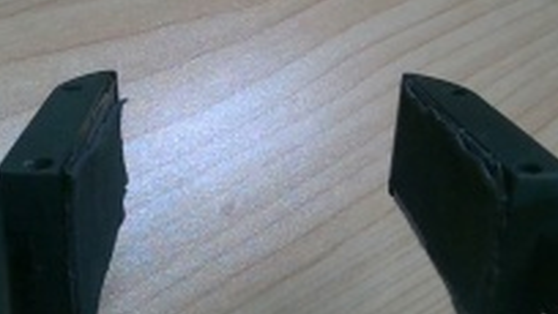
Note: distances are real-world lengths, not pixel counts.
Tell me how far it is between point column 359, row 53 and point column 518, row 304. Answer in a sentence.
My estimate is 0.100 m.
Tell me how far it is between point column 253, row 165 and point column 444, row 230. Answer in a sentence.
My estimate is 0.060 m.
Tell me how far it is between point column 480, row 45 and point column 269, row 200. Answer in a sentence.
My estimate is 0.090 m.
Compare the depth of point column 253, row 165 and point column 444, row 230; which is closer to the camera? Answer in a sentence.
Point column 444, row 230 is closer to the camera.
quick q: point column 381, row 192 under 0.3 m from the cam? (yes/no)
Yes.
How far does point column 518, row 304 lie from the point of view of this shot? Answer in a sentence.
It's 0.083 m away.
